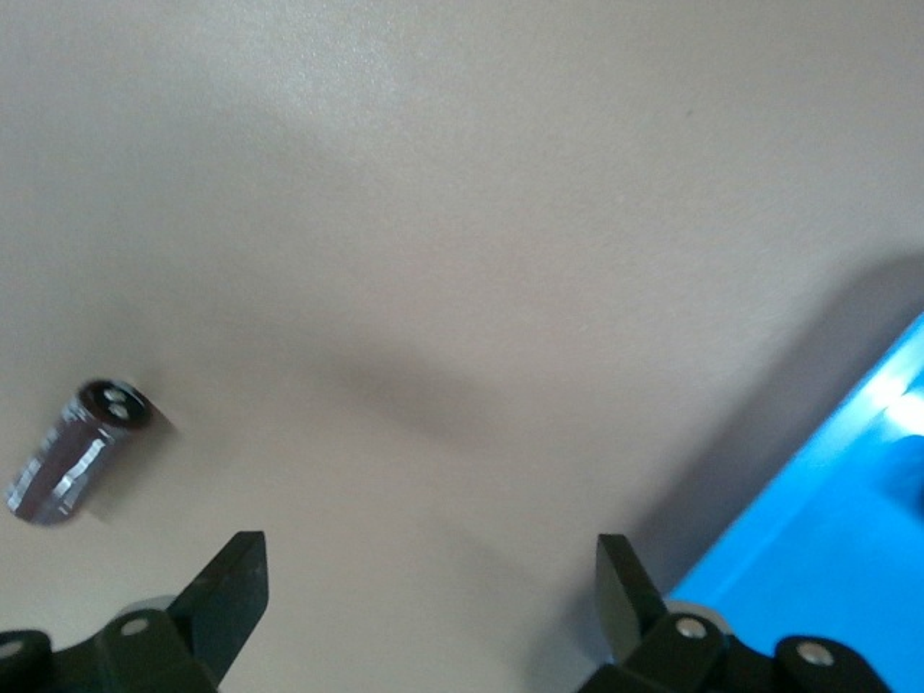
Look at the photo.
gripper centering move for the capacitor (millimetres): left: 147 / up: 18
fingertips → the tray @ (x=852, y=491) (millimetres): 182
